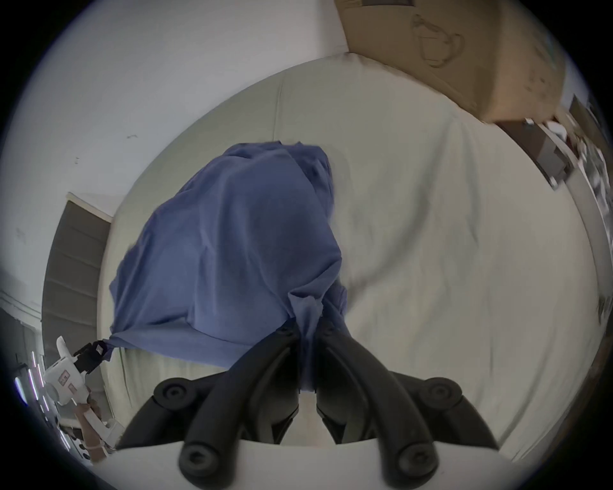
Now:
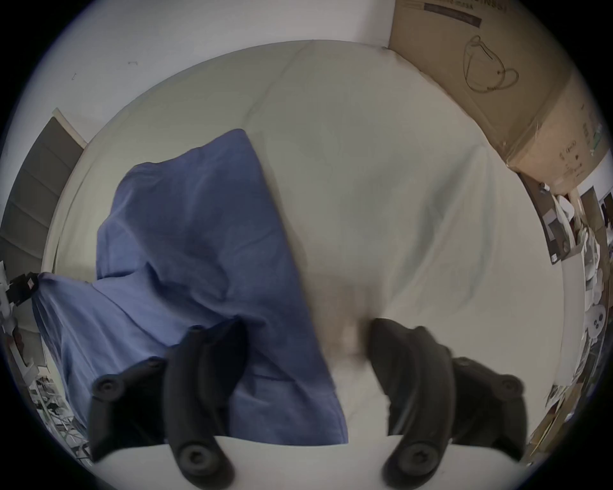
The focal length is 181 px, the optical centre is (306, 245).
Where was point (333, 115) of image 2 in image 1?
[329, 141]
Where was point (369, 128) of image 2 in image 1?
[357, 141]
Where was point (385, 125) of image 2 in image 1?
[367, 135]
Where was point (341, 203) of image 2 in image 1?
[355, 200]
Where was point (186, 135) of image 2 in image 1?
hidden
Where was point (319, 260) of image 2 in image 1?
[353, 238]
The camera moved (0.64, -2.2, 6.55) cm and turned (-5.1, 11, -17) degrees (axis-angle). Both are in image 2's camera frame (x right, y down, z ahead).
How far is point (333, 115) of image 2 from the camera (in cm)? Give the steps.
Match in image 1: (329, 141)
Lens distortion: too large to triangulate
Depth: about 15.2 cm
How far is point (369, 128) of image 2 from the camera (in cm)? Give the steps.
Match in image 1: (357, 141)
Lens distortion: too large to triangulate
Depth: about 14.4 cm
